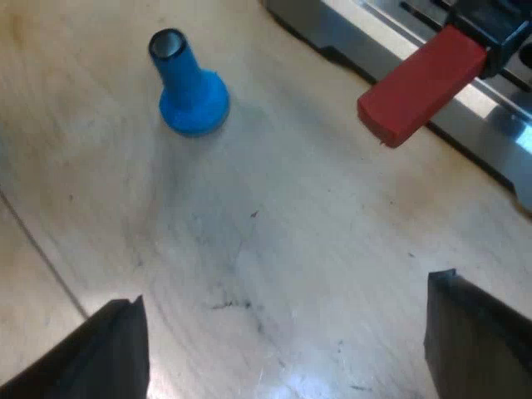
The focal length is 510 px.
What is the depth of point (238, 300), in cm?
32.1
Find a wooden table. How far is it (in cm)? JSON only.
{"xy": [274, 374], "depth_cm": 30.1}
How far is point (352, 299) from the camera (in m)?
0.311
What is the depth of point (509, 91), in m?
0.287
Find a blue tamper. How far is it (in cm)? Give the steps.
Pixel: (192, 87)
Edge pixels: (181, 32), (200, 135)
Size in pixels = √((200 − 181)² + (135 − 32)²) = 105 px
True size ≈ 7.2 cm
Distance from the camera = focal length × true size / size in pixels = 510 × 7.2 / 105 = 35.0 cm
